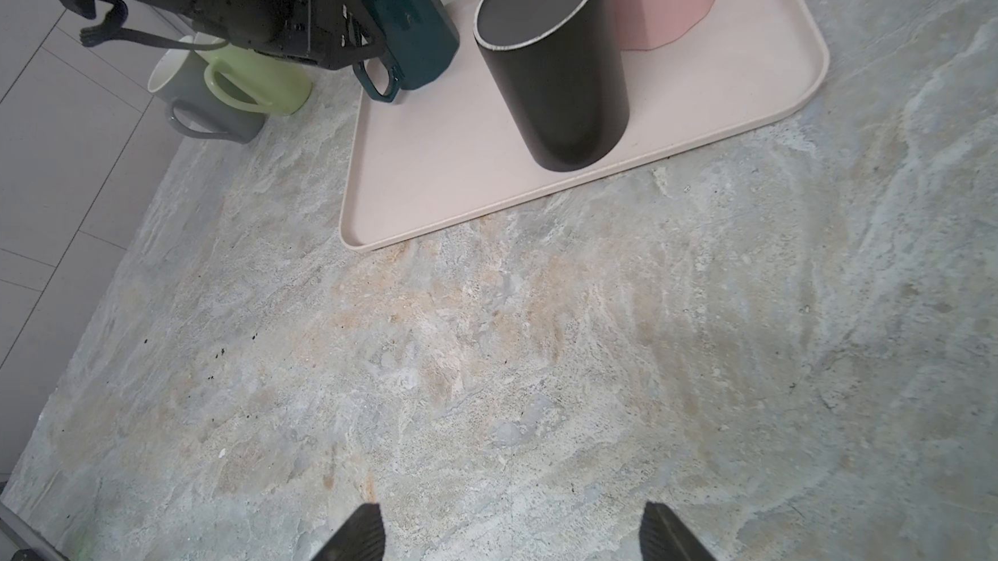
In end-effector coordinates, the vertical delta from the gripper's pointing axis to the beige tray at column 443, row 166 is 3.5 centimeters up.
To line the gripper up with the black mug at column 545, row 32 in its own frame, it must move 11.7 centimeters up.
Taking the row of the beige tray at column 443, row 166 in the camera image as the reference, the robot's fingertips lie below it.
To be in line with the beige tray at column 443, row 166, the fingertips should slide 6.6 centimeters left.
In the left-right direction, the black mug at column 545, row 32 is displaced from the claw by 1.6 centimeters right.
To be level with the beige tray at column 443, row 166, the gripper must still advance 30.4 centimeters.
